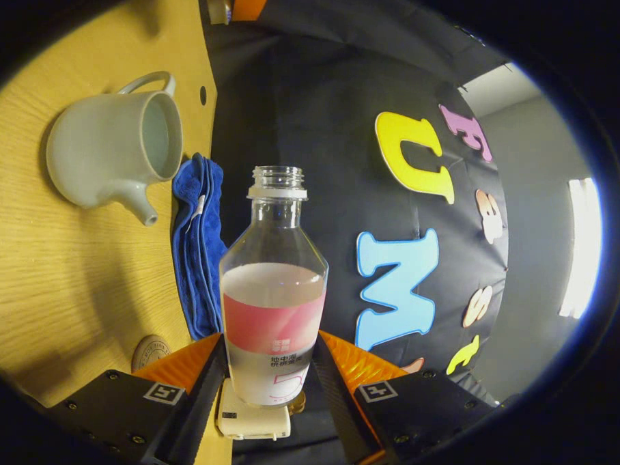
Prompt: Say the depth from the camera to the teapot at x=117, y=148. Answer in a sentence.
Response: The teapot at x=117, y=148 has a depth from the camera of 7.5 centimetres.

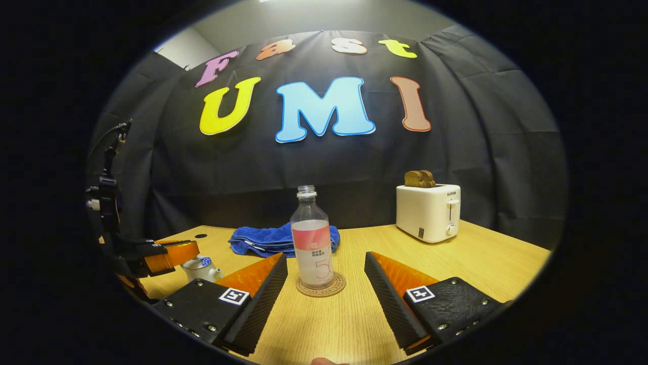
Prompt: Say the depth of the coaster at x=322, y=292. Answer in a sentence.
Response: The coaster at x=322, y=292 has a depth from the camera of 22.9 centimetres.

